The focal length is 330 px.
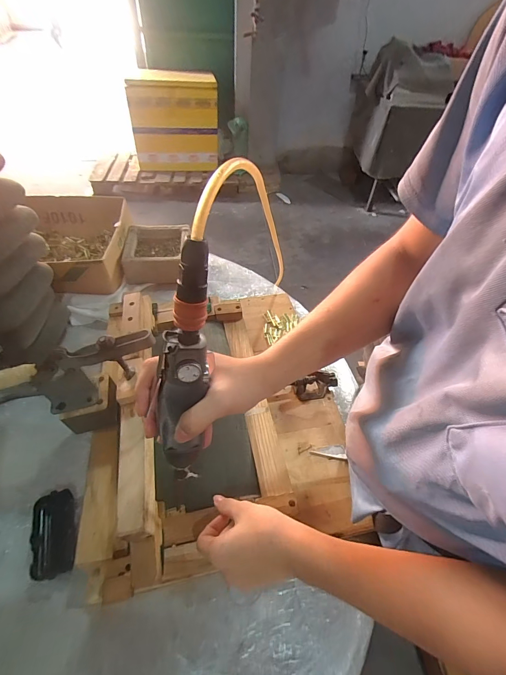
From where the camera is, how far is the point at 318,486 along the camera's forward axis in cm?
52.6

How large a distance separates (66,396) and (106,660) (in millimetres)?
336

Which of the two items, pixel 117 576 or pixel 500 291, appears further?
pixel 117 576

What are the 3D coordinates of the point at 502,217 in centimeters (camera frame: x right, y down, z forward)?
(14.3, -6.9, 18.8)

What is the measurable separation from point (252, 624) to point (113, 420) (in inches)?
13.56

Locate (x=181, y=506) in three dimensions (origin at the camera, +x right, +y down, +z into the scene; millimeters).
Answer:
(-101, 240, 466)

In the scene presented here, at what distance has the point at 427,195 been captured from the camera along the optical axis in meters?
0.299

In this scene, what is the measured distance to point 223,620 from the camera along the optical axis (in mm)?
426

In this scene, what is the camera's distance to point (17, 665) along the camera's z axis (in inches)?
15.39

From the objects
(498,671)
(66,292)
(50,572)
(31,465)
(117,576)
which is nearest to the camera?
(498,671)

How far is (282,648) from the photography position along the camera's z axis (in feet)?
1.342

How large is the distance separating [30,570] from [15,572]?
40mm

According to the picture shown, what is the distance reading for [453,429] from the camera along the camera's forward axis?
0.220 metres

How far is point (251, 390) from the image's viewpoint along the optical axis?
0.335 metres

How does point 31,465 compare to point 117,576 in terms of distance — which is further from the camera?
point 31,465

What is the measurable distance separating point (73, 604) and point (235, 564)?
25.1 centimetres

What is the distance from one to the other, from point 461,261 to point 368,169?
2685 mm

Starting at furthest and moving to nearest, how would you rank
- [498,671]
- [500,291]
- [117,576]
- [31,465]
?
[31,465]
[117,576]
[498,671]
[500,291]

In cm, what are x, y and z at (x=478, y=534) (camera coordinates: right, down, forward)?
(15.8, 13.8, 22.9)

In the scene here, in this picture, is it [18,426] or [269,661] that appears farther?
[18,426]

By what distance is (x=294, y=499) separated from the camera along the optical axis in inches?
17.57

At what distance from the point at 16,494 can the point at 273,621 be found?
425mm

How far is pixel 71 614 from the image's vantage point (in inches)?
16.69
